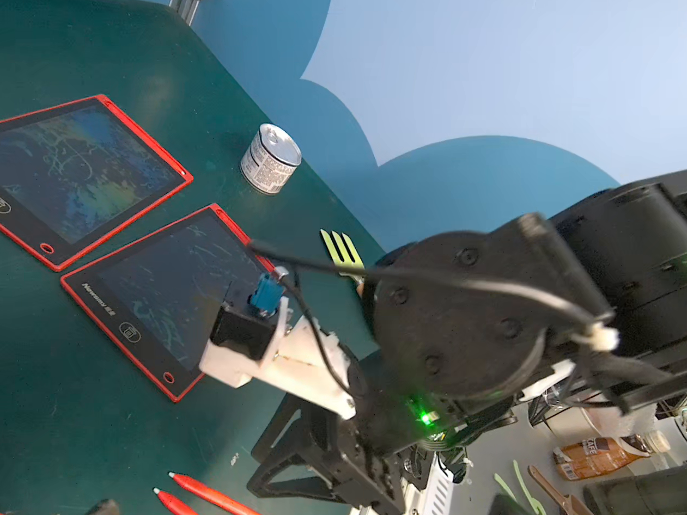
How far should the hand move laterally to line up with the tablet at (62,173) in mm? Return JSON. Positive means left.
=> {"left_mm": 240}
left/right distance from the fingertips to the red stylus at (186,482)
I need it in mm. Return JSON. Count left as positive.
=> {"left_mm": 95}
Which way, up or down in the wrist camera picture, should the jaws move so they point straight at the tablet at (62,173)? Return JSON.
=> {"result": "up"}
